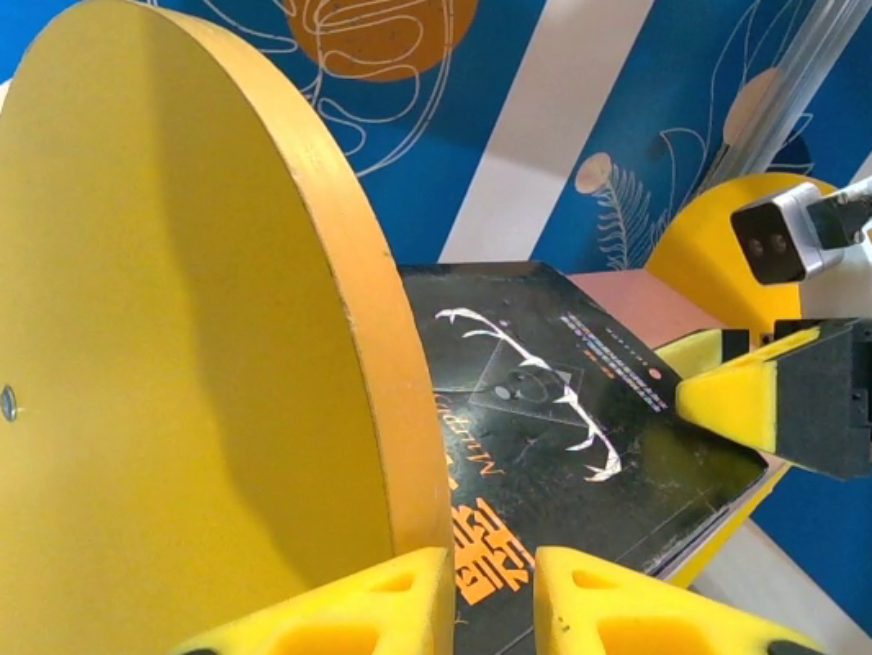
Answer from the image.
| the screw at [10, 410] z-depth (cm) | 19.5 |
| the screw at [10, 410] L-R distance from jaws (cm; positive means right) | -14.7 |
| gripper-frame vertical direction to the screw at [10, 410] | down |
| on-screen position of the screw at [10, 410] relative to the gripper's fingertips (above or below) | above |
